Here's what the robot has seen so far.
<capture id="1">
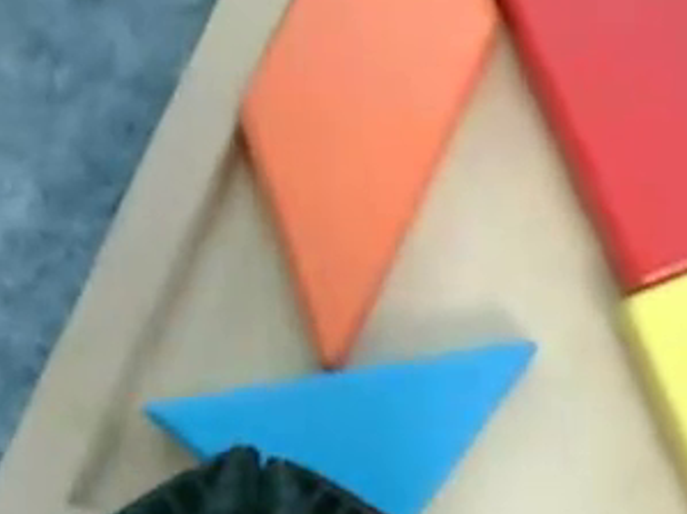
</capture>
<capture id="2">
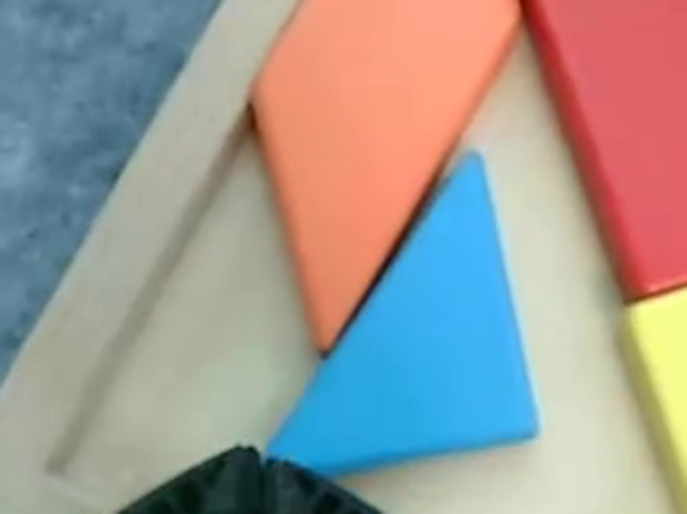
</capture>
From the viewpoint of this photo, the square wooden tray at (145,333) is 131 mm away.
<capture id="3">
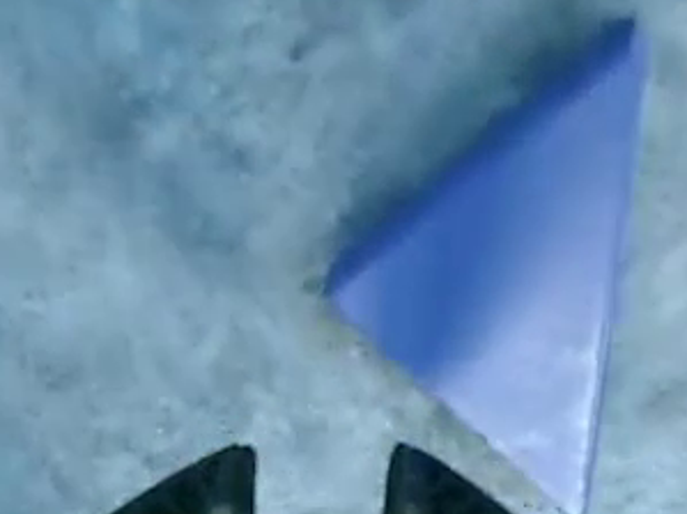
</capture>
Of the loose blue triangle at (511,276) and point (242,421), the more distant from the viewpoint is point (242,421).
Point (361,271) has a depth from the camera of 125 mm.
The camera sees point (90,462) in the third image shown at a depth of 150 mm.
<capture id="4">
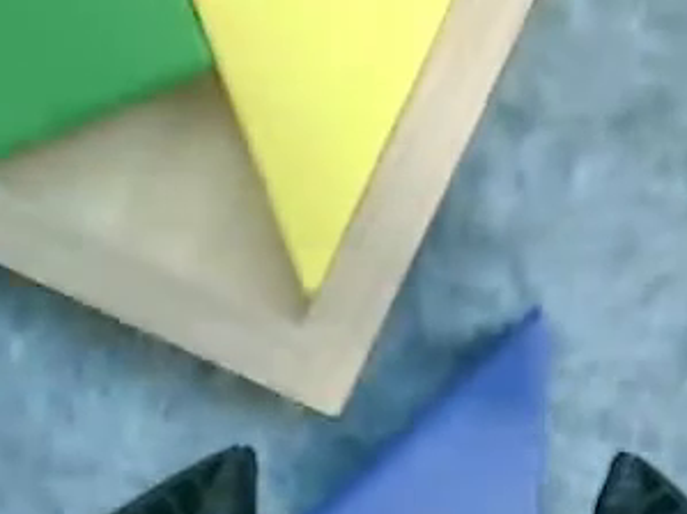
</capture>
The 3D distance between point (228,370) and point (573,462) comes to 52 mm.
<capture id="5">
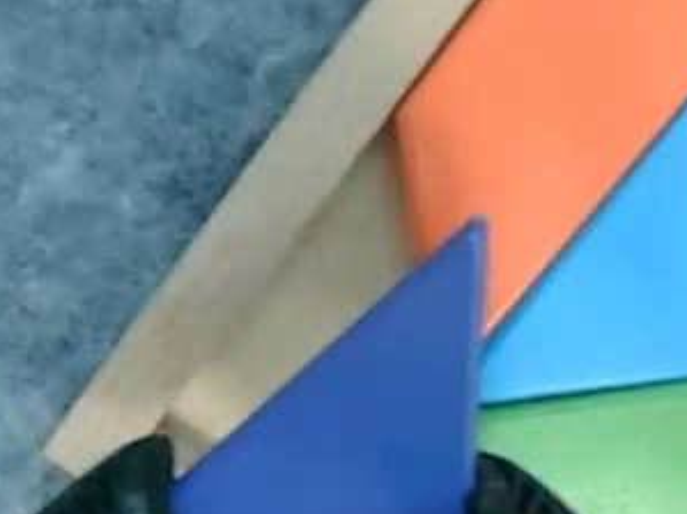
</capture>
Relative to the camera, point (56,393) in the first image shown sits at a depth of 130 mm.
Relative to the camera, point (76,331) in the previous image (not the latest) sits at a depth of 150 mm.
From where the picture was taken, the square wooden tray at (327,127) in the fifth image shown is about 119 mm away.
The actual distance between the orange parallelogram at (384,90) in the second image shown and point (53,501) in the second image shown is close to 64 mm.
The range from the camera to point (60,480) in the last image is 143 mm.
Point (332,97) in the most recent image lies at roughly 118 mm from the camera.
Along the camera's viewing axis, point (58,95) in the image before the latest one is 137 mm out.
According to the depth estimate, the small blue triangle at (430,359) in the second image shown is 120 mm from the camera.
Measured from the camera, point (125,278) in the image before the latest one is 142 mm away.
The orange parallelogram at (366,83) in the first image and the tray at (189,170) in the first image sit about 25 mm from each other.
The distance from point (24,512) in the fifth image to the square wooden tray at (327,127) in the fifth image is 71 mm.
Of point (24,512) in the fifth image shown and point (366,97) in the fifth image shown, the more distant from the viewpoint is point (24,512) in the fifth image shown.
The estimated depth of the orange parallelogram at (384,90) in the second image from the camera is 127 mm.
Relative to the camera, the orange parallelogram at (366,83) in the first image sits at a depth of 130 mm.
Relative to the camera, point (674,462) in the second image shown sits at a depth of 118 mm.
